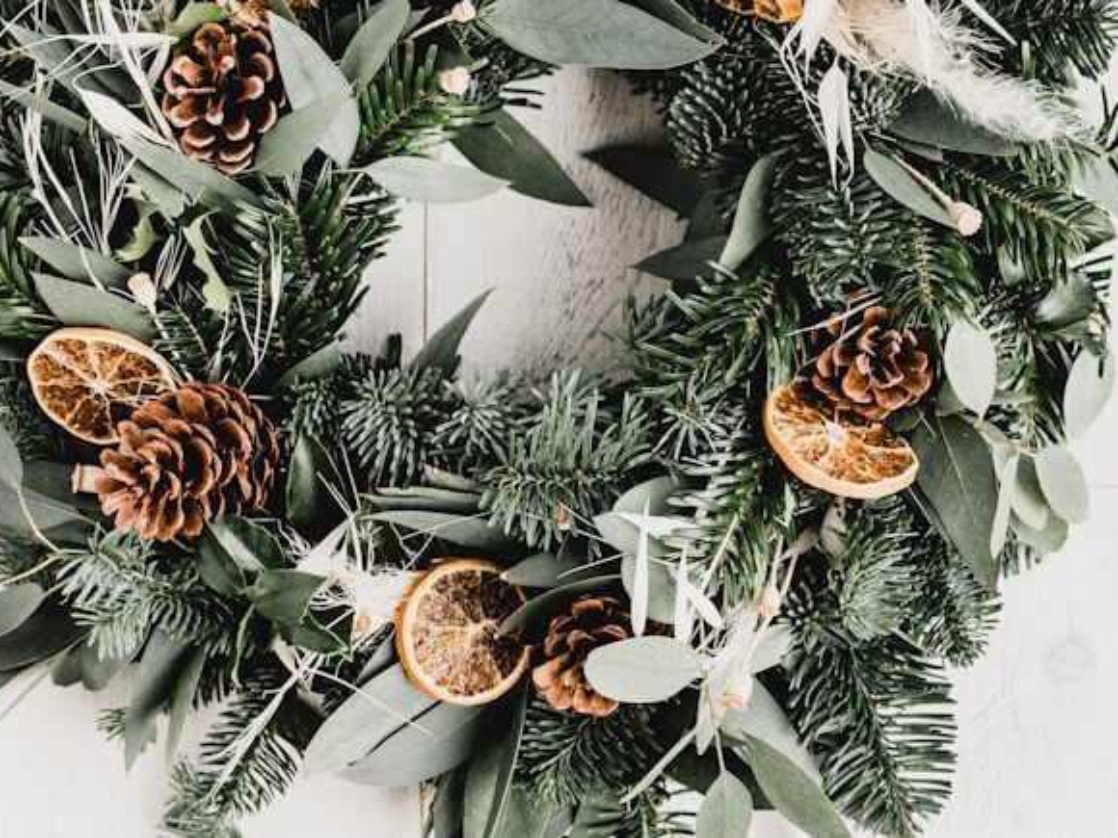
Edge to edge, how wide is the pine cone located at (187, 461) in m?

~0.044 meters

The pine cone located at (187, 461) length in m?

~0.062 meters

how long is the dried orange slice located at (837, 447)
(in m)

~0.055 meters

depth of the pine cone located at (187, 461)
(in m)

~0.596 meters

